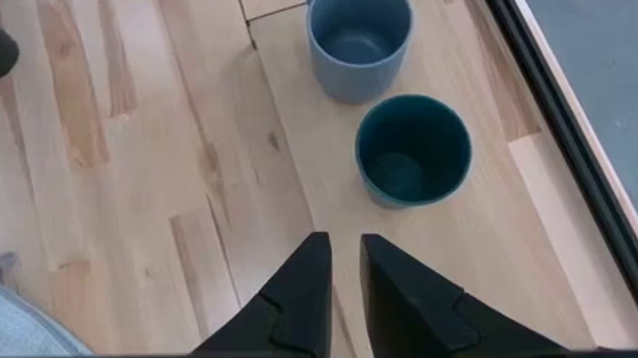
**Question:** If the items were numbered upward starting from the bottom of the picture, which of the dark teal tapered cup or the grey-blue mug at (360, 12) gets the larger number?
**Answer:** The grey-blue mug

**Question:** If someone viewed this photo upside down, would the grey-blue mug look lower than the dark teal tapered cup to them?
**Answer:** Yes

